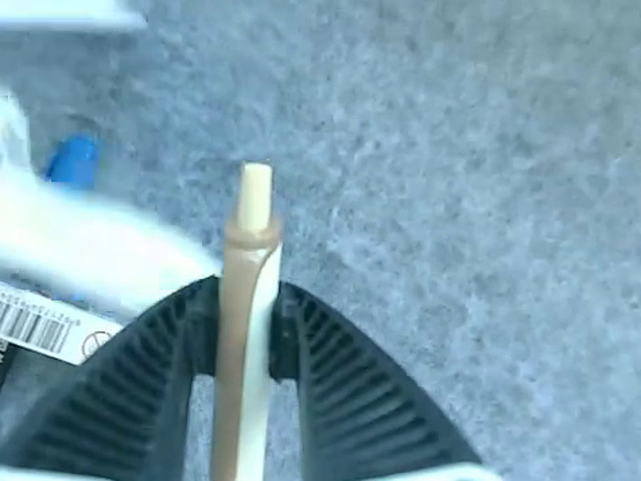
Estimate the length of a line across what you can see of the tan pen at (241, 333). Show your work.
True size ~ 1.0 cm
Endpoints: (218, 332), (268, 336)
Size in the image = sqrt((268 - 218)**2 + (336 - 332)**2) = 50 px
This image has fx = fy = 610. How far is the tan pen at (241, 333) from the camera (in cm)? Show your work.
Distance from the camera = focal length * true size / size in the image = 610 * 1.0 / 50 = 12.2 cm
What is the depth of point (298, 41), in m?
0.219
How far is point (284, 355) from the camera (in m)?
0.119
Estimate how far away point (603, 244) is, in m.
0.216
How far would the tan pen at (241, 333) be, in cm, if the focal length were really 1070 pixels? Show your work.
Distance from the camera = focal length * true size / size in the image = 1070 * 1.0 / 50 = 21.4 cm
